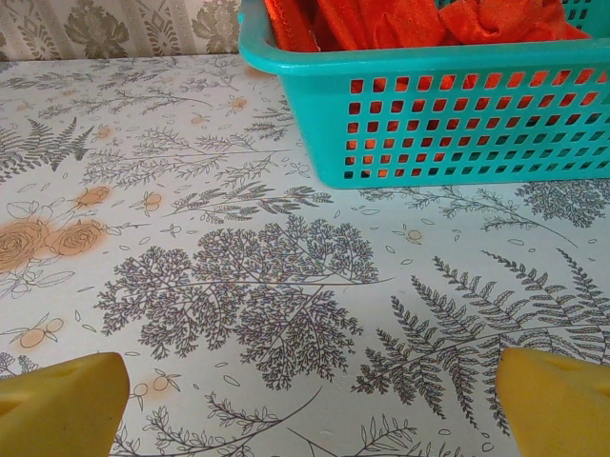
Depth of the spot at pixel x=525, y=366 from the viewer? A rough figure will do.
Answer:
8 cm, roughly.
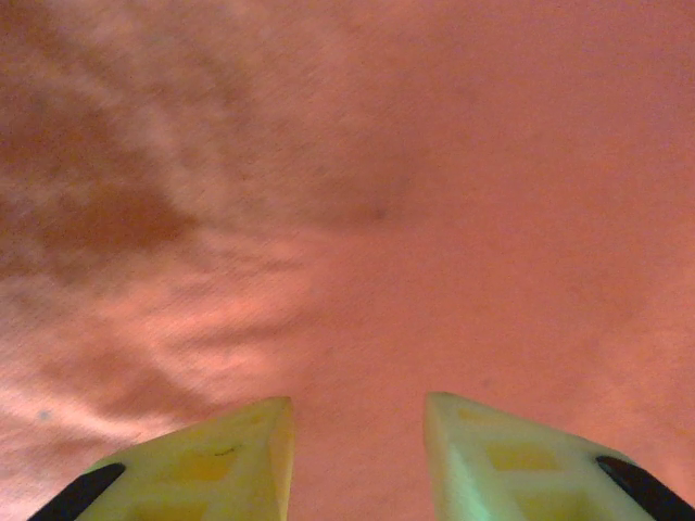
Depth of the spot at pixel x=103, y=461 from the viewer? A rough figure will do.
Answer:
7 cm, roughly.
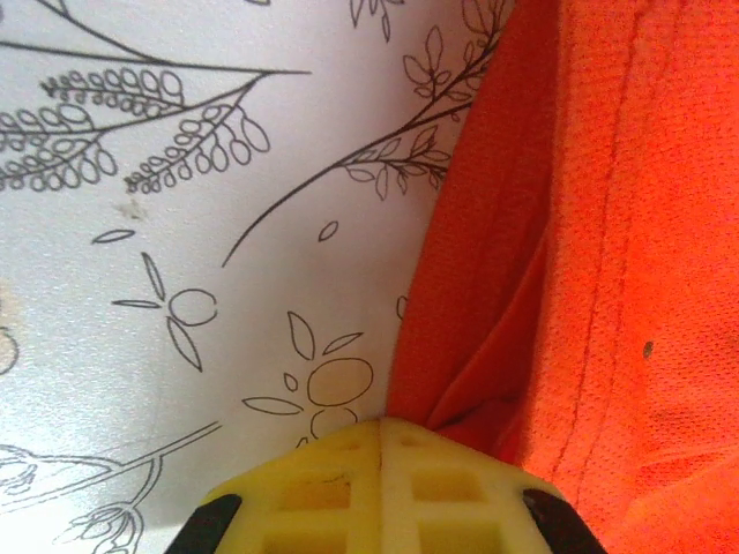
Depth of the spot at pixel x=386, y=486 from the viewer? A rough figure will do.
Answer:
7 cm, roughly.
